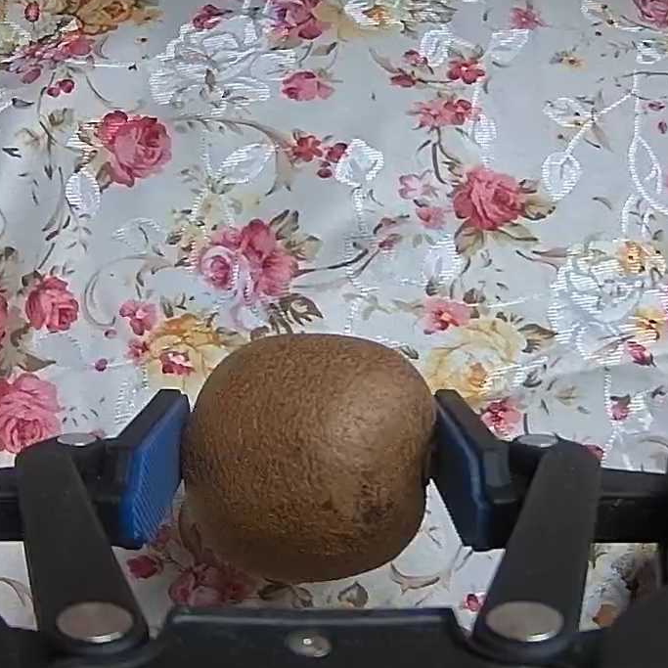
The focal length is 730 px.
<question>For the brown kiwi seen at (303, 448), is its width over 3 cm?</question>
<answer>Yes</answer>
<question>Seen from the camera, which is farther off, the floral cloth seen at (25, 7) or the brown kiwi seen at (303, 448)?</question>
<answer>The floral cloth</answer>
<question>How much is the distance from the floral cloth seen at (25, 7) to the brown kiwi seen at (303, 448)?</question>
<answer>19.1 cm</answer>
